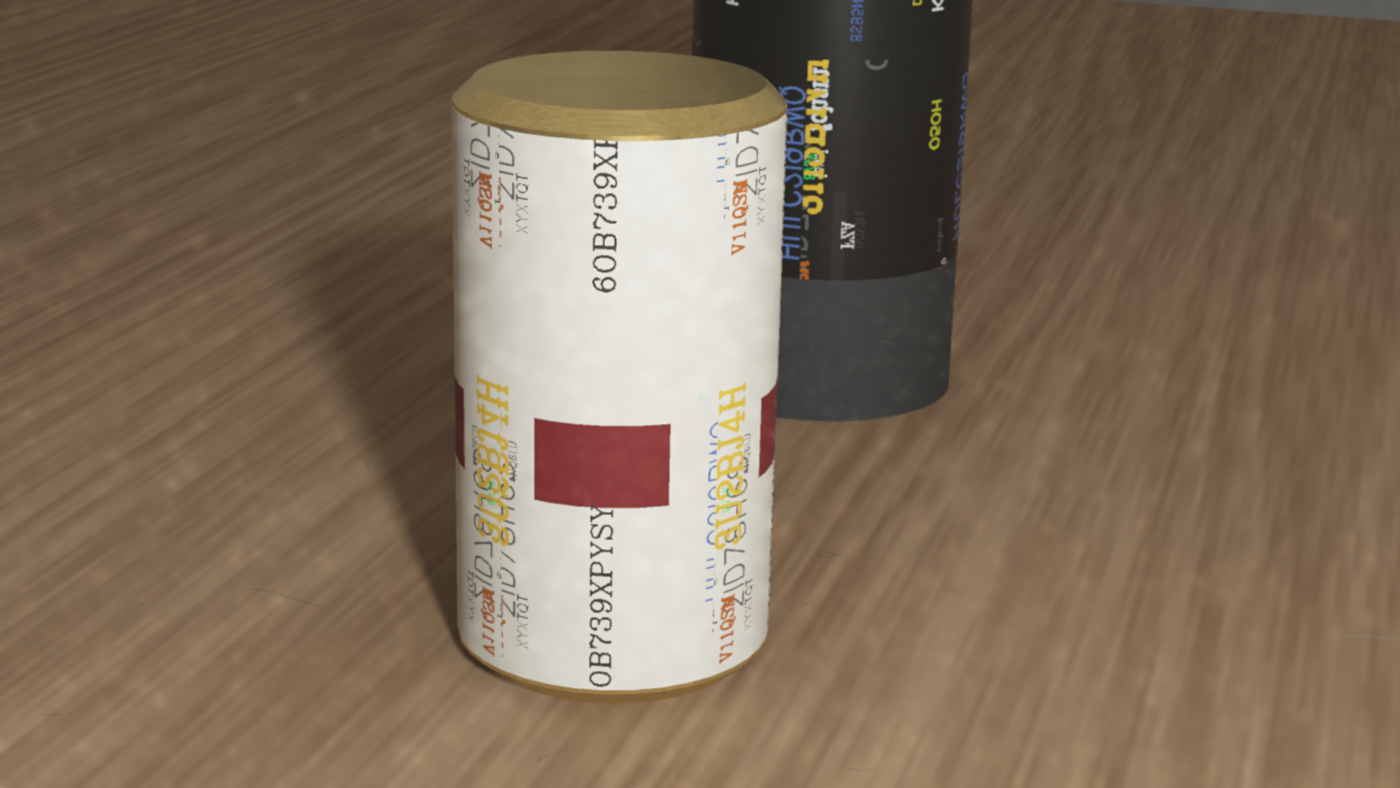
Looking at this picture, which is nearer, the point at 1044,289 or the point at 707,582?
the point at 707,582

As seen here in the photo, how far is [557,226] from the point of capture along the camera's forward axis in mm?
433

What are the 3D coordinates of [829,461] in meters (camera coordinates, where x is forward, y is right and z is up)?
(0.602, 0.034, -0.018)

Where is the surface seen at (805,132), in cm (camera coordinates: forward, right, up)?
(60.5, 2.8, 6.8)

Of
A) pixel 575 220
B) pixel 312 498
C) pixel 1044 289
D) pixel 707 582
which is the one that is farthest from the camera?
pixel 1044 289

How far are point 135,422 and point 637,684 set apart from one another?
213 mm

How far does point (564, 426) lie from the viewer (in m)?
0.45

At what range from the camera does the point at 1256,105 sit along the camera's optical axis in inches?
41.01

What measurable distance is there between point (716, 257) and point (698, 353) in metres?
0.02

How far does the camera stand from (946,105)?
24.29 inches

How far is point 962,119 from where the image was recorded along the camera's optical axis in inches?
24.77

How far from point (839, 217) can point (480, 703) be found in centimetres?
19.9

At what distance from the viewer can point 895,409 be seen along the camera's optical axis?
2.086ft

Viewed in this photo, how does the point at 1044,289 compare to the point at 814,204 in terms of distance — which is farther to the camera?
the point at 1044,289

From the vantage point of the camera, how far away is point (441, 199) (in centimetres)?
84.8

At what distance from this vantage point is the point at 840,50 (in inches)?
23.51

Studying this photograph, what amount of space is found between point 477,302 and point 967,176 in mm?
479
